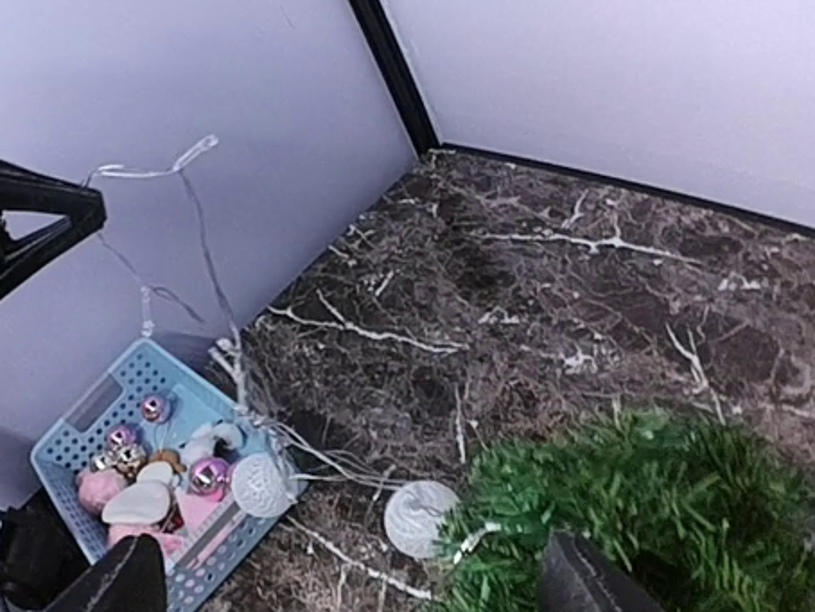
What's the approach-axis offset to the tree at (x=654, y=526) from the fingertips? 0.051 meters
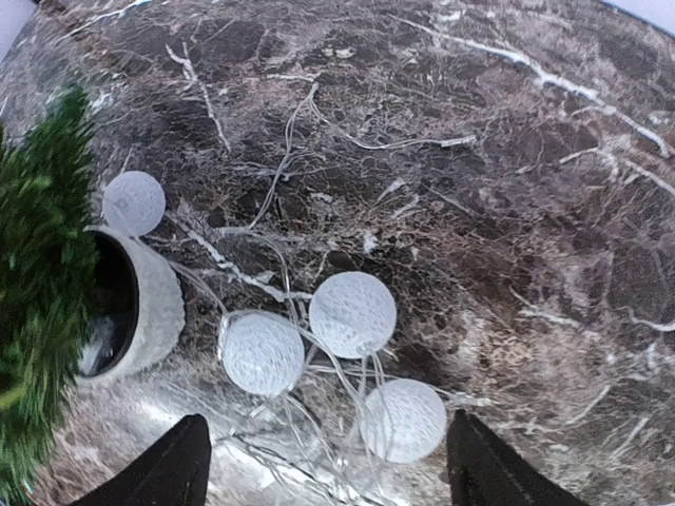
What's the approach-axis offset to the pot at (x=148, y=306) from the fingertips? 0.100 meters
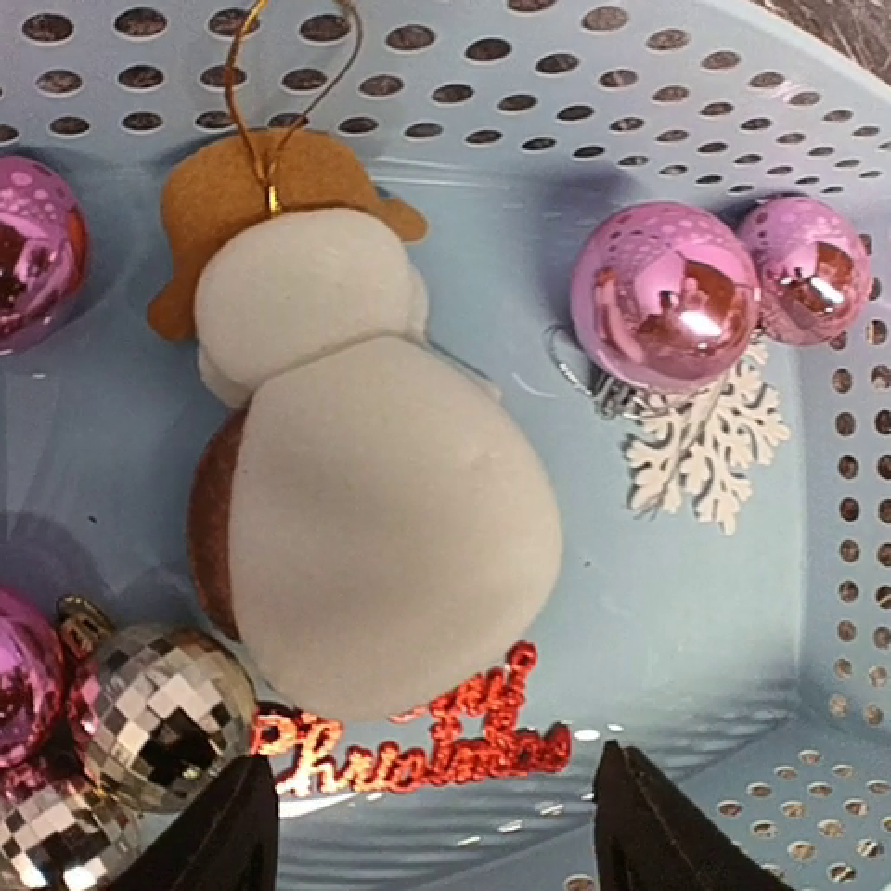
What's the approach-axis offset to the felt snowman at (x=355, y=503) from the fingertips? 0.049 meters
